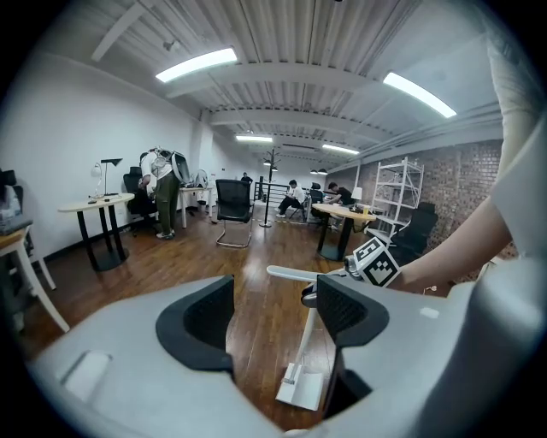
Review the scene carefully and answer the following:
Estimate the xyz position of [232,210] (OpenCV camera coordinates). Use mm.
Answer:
(-601, -76, 1760)

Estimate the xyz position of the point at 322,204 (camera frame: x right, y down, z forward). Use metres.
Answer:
(0.762, -0.171, 2.013)

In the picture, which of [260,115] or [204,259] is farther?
[260,115]

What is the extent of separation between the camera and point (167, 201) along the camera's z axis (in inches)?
57.95

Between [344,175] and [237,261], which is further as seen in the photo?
[344,175]

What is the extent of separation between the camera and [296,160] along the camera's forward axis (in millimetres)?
4979

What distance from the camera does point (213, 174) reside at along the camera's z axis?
3.942 meters

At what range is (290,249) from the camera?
1.979 meters

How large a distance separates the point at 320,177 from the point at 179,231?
5.047 metres

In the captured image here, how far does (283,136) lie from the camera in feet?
14.865

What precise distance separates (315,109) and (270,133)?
2.273 meters

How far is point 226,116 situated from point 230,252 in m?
3.545

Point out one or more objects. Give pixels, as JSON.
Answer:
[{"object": "brick wall", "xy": [466, 185]}, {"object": "lights", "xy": [197, 64]}, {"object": "white shelf", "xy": [400, 192]}]

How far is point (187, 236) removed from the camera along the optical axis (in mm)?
1854

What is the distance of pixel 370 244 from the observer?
218mm

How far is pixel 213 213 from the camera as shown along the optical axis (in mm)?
3259

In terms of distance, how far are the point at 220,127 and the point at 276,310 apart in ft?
16.625

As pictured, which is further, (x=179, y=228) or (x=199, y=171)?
(x=199, y=171)
